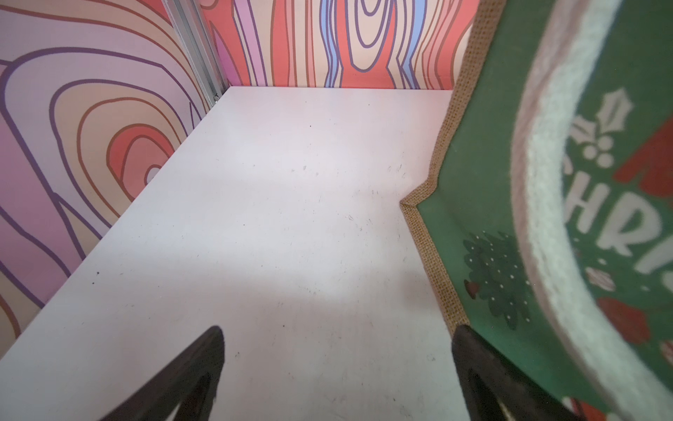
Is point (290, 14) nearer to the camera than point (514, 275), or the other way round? point (514, 275)
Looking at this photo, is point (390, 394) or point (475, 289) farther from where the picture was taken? point (475, 289)
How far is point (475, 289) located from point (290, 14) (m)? 0.418 metres
